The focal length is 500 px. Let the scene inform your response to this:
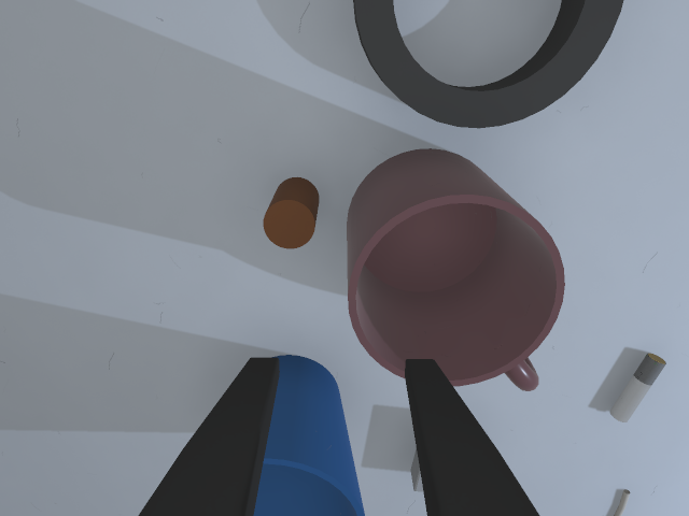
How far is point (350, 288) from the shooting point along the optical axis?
182 millimetres

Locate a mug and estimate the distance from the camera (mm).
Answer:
(449, 271), 264 mm

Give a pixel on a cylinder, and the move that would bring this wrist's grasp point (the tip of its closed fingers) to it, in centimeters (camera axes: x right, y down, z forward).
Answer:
[292, 213], offset (-2.2, -4.8, 8.1)

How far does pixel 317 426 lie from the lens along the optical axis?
230mm

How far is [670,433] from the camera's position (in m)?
0.31

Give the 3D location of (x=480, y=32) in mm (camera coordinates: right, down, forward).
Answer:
(61, -101, 222)

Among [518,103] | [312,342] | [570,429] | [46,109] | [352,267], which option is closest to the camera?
[352,267]

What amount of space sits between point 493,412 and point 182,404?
190 millimetres

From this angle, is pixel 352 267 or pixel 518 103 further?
pixel 518 103

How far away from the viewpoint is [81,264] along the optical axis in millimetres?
267

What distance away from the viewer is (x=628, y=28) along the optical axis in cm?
22.2

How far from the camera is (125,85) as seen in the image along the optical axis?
0.23 metres

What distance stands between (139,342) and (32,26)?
6.53 inches

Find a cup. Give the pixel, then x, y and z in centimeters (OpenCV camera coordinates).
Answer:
(308, 447), at (-1.5, 8.1, 21.2)

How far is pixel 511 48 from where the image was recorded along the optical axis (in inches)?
8.85

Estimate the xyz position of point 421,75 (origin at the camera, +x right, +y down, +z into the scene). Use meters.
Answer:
(0.032, -0.076, 0.207)

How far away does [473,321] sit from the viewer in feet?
0.75

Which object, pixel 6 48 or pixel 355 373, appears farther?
pixel 355 373

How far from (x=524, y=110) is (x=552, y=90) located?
13 millimetres

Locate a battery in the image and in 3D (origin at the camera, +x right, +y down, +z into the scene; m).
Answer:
(637, 387), at (0.169, 0.075, 0.287)

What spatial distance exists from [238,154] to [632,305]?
228 mm
